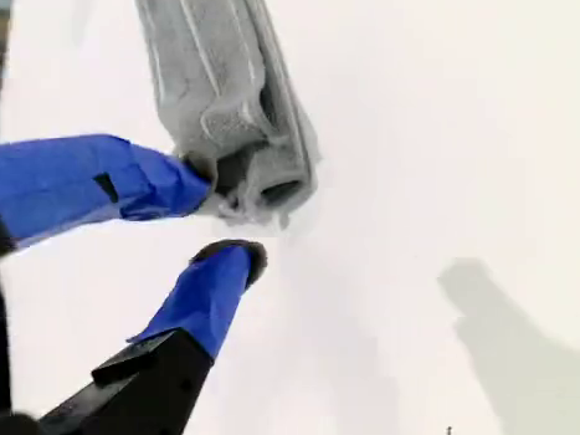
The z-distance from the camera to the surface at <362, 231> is 9 inches.
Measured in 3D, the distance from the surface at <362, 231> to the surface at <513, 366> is 3 inches.
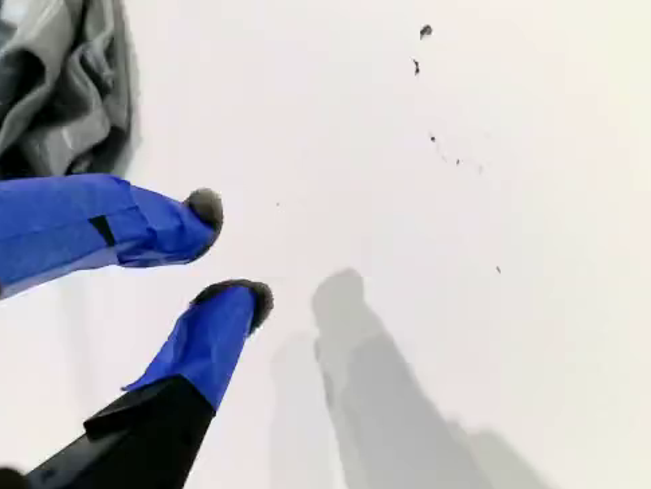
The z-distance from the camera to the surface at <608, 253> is 4 inches.
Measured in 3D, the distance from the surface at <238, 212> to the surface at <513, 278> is 4 inches.
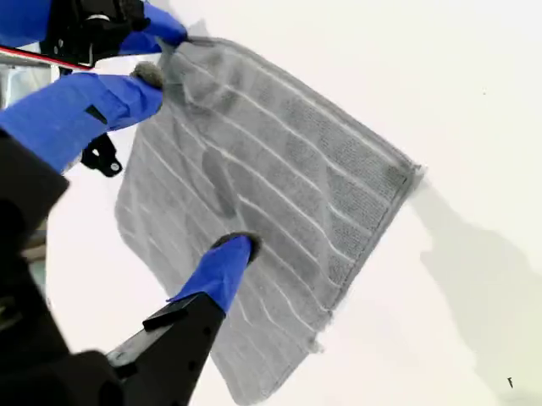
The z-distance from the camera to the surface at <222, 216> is 14 inches.
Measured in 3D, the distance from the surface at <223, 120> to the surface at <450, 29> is 7 inches.
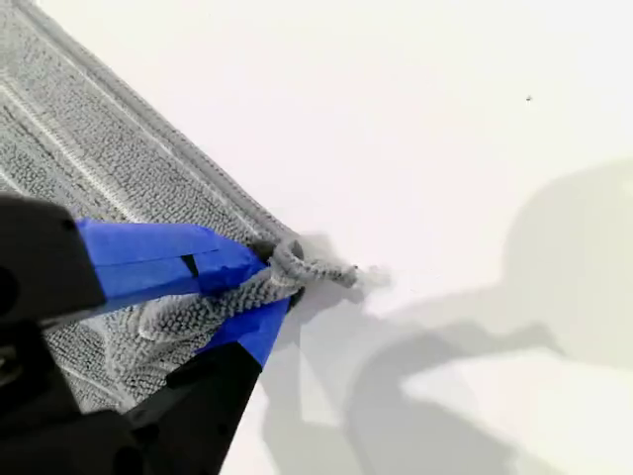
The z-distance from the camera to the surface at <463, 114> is 4 inches.
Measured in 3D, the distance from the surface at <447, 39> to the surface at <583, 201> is 2 inches.
